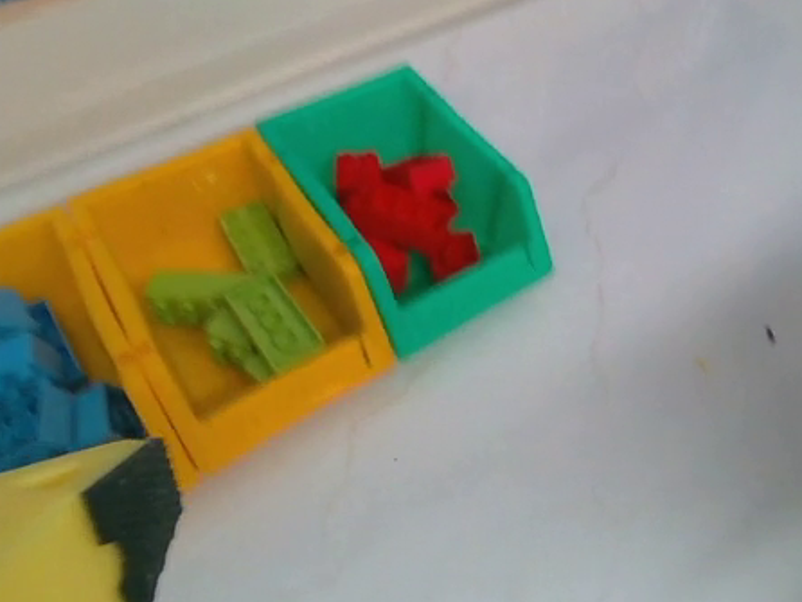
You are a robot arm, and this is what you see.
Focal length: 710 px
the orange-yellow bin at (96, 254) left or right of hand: left
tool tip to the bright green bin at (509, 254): 362 millimetres
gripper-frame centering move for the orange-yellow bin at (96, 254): left 224 millimetres, down 118 millimetres
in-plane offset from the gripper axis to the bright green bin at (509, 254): right 8 millimetres, down 149 millimetres
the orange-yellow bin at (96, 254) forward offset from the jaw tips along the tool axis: 272 millimetres
